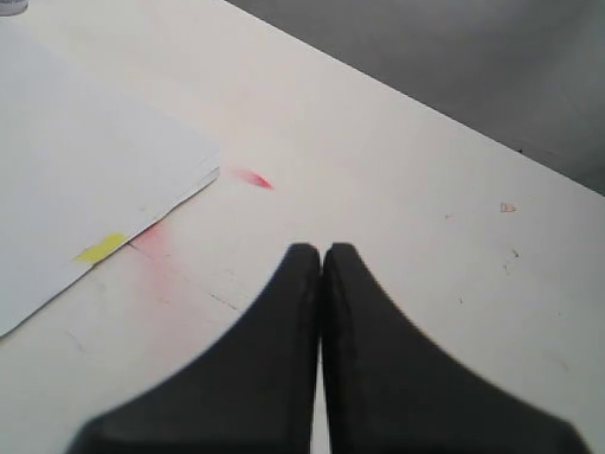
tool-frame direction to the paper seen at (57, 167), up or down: down
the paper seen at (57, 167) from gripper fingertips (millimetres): 307
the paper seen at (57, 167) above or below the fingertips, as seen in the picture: above
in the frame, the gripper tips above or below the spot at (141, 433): above
